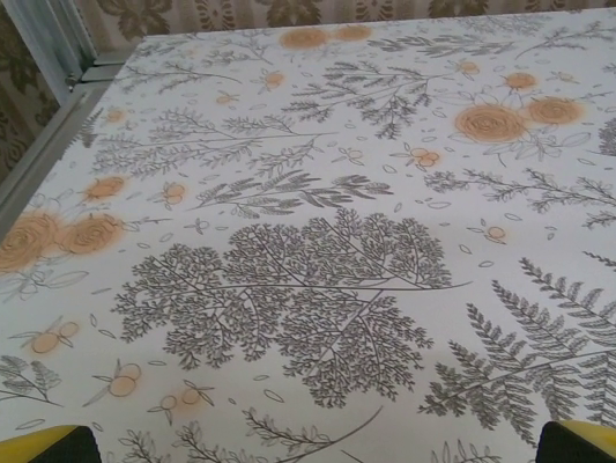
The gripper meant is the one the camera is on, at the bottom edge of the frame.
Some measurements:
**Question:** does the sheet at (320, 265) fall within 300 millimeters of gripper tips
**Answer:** Yes.

